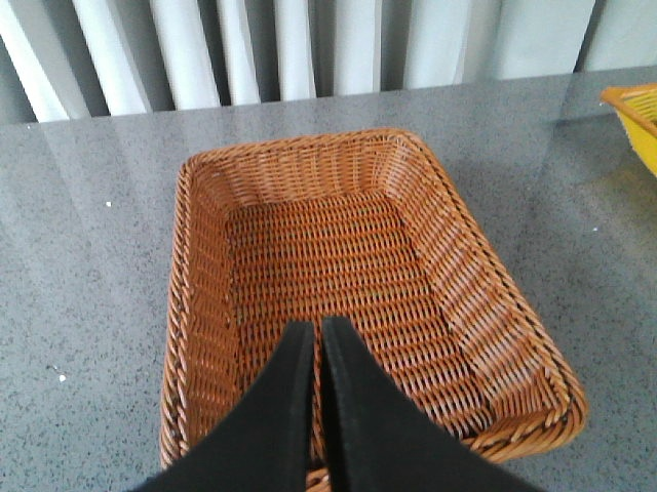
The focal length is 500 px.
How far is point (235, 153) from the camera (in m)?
0.50
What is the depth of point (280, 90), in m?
0.73
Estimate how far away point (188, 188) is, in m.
0.45
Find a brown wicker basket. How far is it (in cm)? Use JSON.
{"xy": [304, 228], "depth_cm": 49.0}
